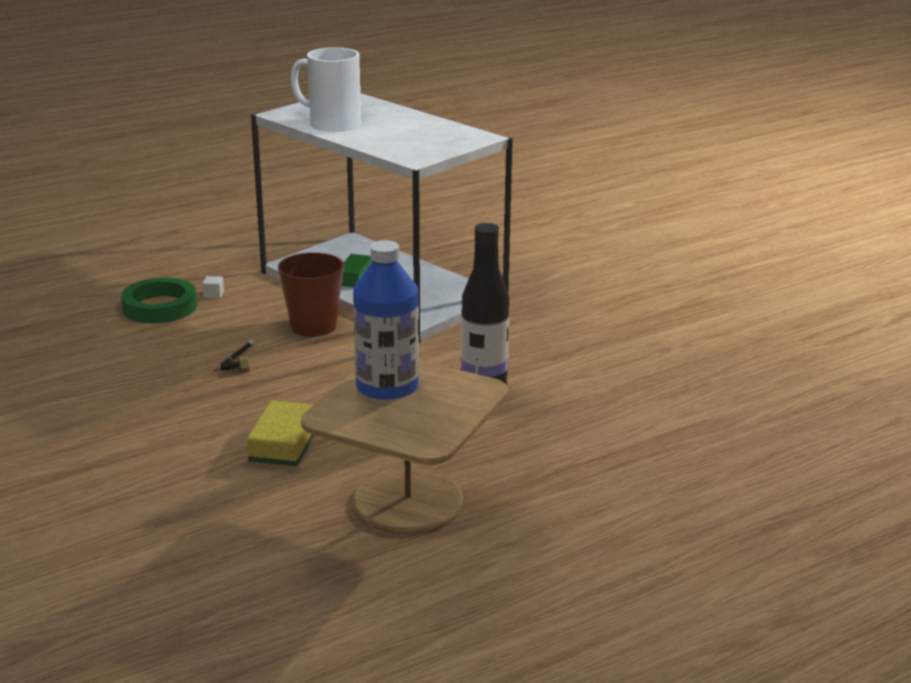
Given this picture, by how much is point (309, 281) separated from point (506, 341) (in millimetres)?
306

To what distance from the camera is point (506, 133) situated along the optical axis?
104.96 inches

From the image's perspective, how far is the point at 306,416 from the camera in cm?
140.6

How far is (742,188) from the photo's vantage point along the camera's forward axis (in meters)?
2.394

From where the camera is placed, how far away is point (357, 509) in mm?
1467

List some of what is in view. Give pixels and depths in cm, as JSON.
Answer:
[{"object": "bottle", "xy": [385, 326], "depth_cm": 139.9}, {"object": "cube", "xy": [213, 287], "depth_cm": 195.7}]

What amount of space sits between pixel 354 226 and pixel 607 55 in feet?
4.183

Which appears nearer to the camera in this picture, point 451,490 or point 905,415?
point 451,490

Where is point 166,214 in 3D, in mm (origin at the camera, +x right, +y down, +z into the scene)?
(-493, -216, 2262)

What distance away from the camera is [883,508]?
148.7cm

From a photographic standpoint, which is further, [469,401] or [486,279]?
[486,279]

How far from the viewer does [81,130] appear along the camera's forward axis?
266.5 cm

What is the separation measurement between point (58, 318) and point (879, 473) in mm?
1138

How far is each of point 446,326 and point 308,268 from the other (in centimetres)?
21.2

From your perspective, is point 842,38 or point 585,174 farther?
point 842,38

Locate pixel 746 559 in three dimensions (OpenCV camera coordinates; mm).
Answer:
(307, 230, 1402)

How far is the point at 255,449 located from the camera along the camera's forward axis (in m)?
1.557

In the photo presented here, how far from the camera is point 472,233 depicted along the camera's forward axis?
219.6 centimetres
